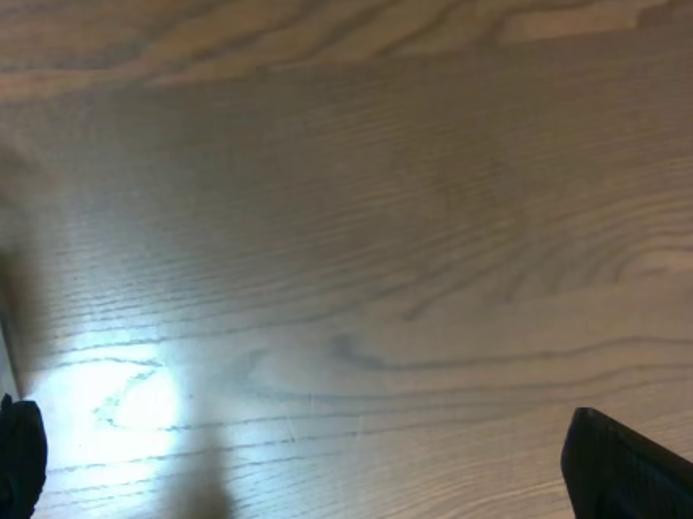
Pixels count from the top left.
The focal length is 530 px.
farthest of the surface at (622, 437) and the surface at (421, 288)	the surface at (421, 288)
larger camera distance the surface at (645, 141) or the surface at (297, 86)	the surface at (645, 141)
greater camera distance (the surface at (180, 168), the surface at (416, 324))	the surface at (416, 324)
depth to the surface at (488, 311)	393 mm
the surface at (180, 168) to the surface at (488, 311) dist	238 mm
3D distance between the surface at (297, 86) and the surface at (622, 437)	281 mm
